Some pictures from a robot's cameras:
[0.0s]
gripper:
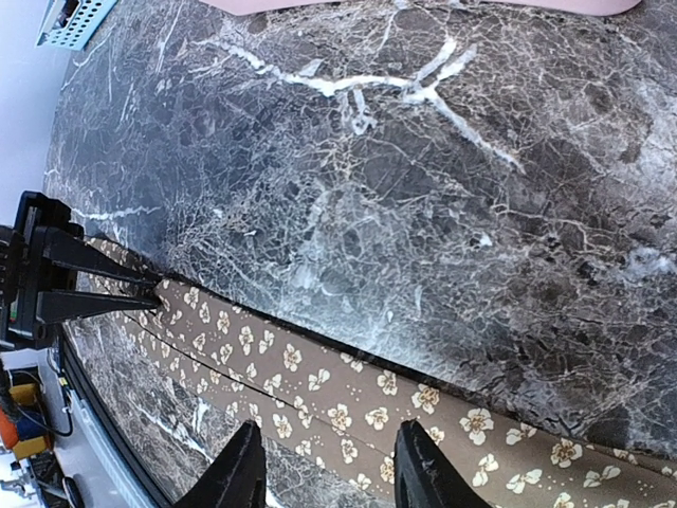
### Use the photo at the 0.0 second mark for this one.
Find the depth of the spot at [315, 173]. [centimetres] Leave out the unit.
15.2

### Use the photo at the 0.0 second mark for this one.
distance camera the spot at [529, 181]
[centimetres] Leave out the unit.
10.2

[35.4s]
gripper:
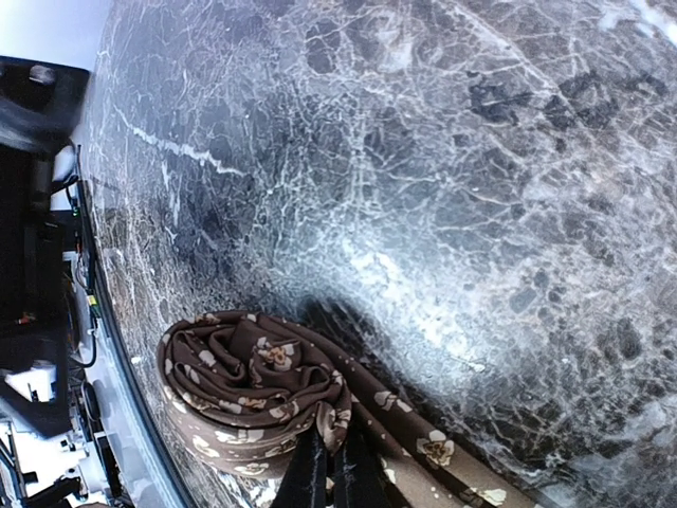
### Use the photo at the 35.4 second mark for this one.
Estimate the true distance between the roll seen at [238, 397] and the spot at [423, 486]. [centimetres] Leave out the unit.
5.0

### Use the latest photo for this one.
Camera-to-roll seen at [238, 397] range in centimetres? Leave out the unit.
8.1

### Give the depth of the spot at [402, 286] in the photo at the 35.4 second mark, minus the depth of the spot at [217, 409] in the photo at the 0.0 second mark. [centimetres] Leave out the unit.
-11.4

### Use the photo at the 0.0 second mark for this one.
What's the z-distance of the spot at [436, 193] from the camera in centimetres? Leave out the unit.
12.1

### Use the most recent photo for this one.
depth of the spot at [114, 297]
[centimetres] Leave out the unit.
32.2

